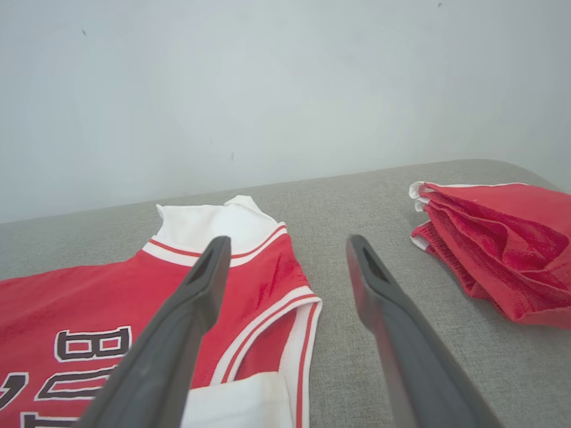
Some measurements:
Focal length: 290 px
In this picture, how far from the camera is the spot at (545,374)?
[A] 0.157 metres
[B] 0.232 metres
[A] 0.157 metres
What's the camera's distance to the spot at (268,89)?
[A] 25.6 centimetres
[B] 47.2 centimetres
[B] 47.2 centimetres
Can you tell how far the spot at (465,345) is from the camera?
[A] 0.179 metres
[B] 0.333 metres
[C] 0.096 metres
[A] 0.179 metres
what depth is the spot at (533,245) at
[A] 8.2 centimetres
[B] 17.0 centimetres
[B] 17.0 centimetres
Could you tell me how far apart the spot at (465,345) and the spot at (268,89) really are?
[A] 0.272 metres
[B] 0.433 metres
[B] 0.433 metres
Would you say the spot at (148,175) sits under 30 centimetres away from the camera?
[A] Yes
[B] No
[B] No
